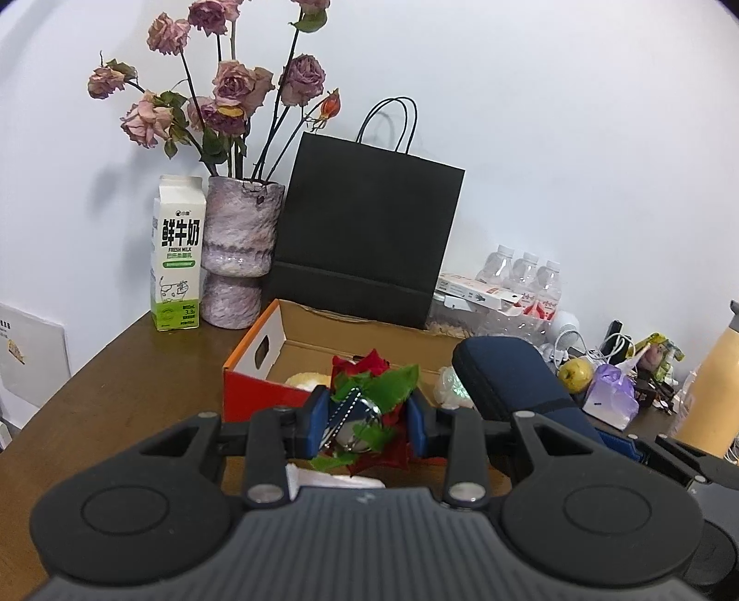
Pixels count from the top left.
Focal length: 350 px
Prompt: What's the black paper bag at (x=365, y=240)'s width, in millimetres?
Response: My estimate is 255 millimetres.

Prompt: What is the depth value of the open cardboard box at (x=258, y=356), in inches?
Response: I'd say 15.7 inches.

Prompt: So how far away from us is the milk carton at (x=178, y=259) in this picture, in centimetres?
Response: About 44.5 centimetres.

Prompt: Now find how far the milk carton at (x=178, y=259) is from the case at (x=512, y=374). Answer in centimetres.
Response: Roughly 45.8 centimetres in a straight line.

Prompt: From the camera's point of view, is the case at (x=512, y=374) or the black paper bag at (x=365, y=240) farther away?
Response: I think the black paper bag.

